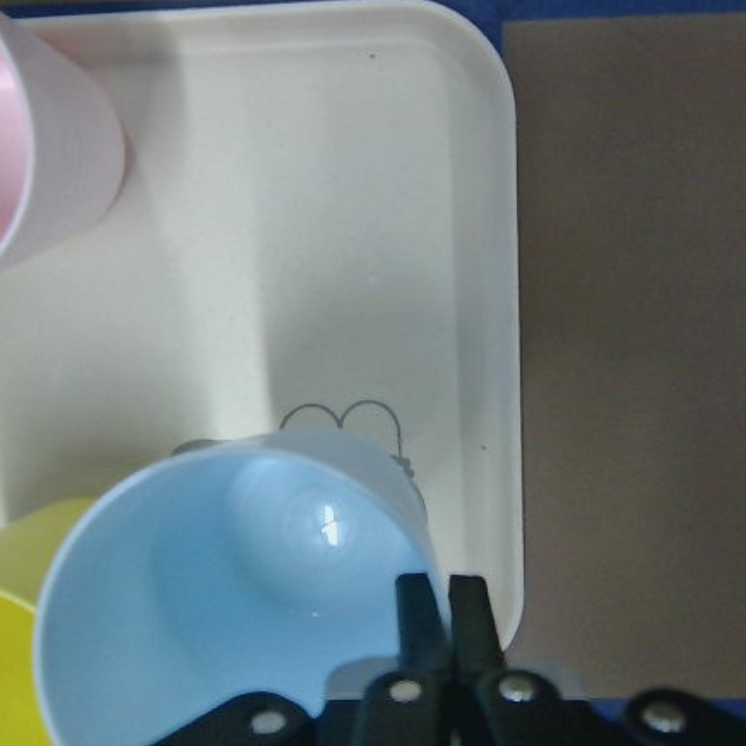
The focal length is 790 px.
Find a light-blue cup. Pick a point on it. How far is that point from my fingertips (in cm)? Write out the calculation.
Where the fingertips would meet: at (452, 623), depth ≈ 16.0 cm
Light-blue cup: at (216, 609), depth ≈ 19.7 cm
Forward = object depth - fingertip depth = 19.7 - 16.0 = 3.7 cm
Right of the fingertips ≈ -5.6 cm
Down from the fingertips ≈ 1.0 cm
Total distance = sqrt(forward^2 + right^2 + down^2) = sqrt(3.7^2 + (-5.6)^2 + 1.0^2) = 6.8 cm
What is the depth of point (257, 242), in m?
0.26
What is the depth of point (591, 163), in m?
0.25
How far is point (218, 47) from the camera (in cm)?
24.3
